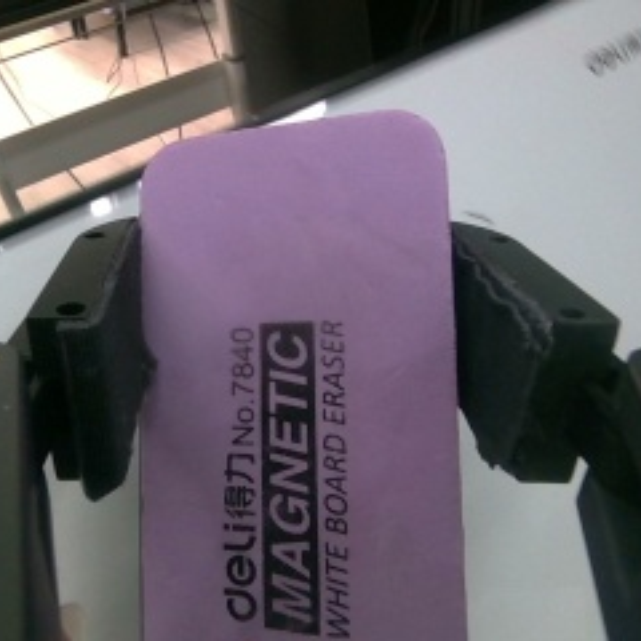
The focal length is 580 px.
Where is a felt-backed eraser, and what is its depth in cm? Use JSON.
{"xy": [303, 532], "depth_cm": 9.5}
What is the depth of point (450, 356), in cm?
9.4
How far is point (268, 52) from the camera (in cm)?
159.3
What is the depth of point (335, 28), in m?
1.445
